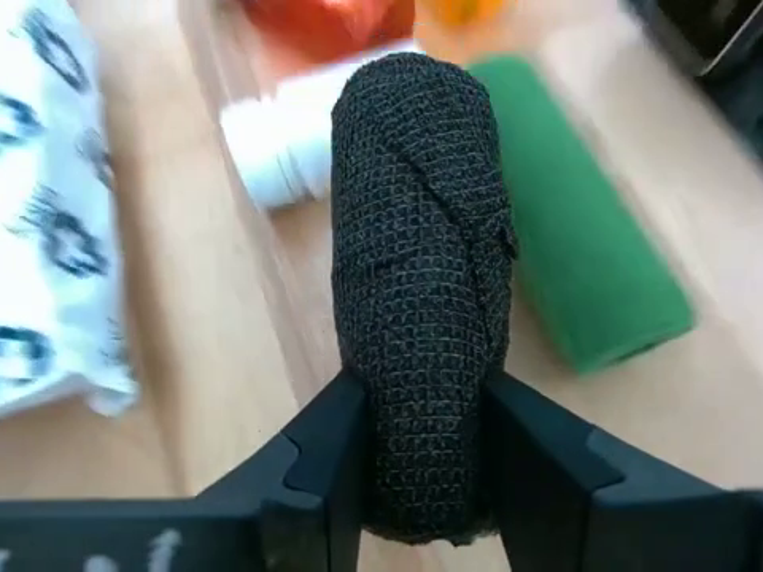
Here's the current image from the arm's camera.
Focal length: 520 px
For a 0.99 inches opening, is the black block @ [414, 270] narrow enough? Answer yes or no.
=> No
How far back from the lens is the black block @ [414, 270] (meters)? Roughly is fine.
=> 0.10
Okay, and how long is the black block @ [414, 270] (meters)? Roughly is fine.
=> 0.10
